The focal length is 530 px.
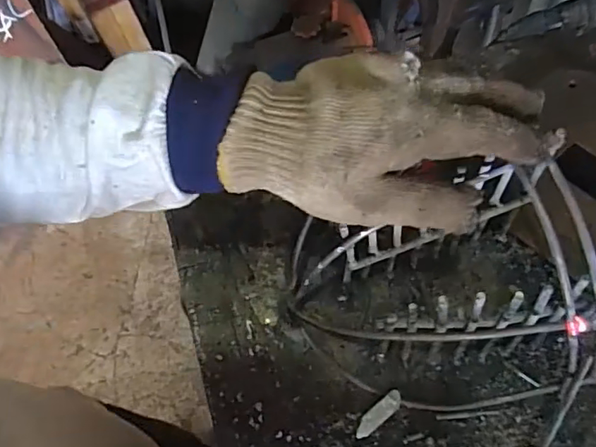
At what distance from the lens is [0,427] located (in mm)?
270

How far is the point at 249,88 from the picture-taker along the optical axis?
27.4 centimetres

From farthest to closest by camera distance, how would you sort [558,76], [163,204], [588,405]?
[558,76]
[588,405]
[163,204]

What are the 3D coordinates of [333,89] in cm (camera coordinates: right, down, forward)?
(1.9, -7.0, 27.8)

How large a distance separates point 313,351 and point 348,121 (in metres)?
0.194

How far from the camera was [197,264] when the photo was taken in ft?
1.405

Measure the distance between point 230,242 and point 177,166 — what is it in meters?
0.145

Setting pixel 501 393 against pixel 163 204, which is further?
pixel 501 393

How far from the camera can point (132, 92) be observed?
0.280 metres

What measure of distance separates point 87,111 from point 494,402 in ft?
1.034

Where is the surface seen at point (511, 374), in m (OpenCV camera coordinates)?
(0.153, 0.109, 0.375)

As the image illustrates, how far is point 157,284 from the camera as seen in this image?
1.415 metres

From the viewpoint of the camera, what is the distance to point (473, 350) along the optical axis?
0.381 metres

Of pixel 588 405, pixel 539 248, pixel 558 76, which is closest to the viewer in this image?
pixel 588 405

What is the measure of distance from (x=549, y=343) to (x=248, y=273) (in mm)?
234

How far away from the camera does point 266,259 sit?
430 millimetres

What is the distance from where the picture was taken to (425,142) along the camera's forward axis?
27.1 cm

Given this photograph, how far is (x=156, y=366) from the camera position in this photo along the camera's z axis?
1.322 meters

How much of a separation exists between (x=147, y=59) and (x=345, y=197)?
12.7cm

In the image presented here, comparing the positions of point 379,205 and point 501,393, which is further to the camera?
point 501,393

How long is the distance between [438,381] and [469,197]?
0.163 m

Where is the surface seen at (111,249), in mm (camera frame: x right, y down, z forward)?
(-510, 71, 1485)
